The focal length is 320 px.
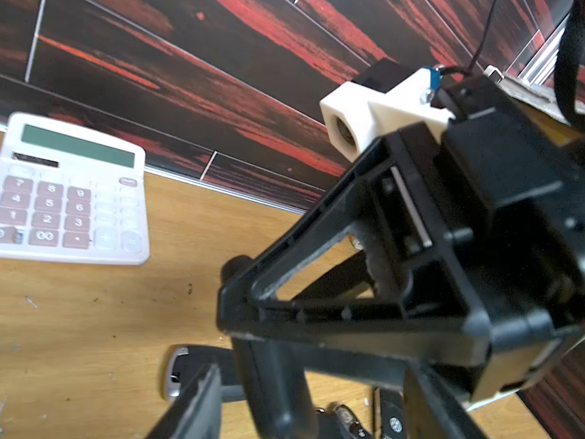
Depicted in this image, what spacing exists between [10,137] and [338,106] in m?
0.319

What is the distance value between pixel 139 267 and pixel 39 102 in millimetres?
238

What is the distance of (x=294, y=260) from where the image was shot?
110mm

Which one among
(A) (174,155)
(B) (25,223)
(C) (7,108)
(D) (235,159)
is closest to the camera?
(B) (25,223)

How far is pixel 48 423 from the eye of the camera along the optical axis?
20.2cm

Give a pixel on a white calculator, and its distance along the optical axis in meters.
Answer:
(62, 189), 0.302 meters

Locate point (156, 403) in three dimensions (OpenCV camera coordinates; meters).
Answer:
(-0.095, 0.120, 0.238)

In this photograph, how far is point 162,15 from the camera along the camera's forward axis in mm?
360

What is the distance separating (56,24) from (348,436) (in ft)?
1.538

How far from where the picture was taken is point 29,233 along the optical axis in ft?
0.861

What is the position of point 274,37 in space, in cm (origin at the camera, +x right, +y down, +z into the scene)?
(-2.3, -22.7, 41.4)

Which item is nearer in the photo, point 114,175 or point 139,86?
point 114,175

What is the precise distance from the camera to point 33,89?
0.371m

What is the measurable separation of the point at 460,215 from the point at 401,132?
0.034 meters

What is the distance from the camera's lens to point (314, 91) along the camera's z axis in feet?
1.596

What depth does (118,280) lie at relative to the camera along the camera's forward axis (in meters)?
0.293

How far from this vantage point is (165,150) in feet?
1.548

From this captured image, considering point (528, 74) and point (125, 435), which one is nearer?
point (125, 435)
